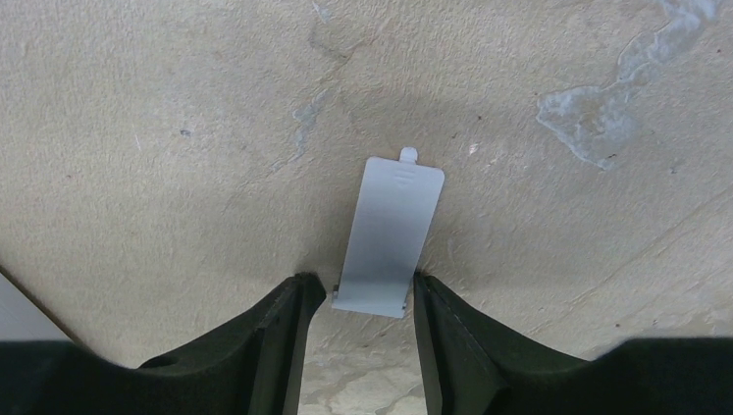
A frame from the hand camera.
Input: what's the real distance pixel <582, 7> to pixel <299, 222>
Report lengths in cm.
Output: About 10.0 centimetres apart.
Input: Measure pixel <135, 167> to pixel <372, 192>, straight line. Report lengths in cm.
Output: The distance is about 7.3 centimetres.
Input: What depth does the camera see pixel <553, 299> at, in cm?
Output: It's about 15.6 centimetres away.
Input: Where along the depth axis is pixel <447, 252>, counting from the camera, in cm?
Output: 14.5 centimetres from the camera.
